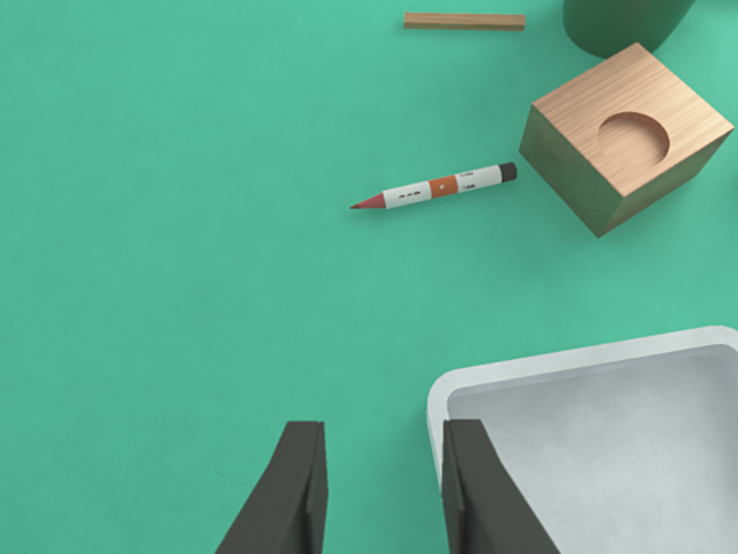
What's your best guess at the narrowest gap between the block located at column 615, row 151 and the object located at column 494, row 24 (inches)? 2.9
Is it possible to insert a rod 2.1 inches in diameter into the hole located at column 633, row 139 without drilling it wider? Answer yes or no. no
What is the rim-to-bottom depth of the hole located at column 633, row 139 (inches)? 0.2
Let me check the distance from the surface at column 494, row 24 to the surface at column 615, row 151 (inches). 5.5
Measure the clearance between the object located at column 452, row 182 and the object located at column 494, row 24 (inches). 4.2
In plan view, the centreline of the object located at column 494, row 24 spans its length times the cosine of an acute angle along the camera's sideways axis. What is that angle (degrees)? 6
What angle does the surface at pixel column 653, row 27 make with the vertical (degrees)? 6
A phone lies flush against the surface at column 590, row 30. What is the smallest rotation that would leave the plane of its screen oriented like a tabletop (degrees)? 82
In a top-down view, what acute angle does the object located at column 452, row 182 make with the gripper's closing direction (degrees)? 12
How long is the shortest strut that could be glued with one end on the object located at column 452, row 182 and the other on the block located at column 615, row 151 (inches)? 0.4
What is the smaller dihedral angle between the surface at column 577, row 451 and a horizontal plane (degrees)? 0
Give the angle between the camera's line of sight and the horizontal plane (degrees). 66
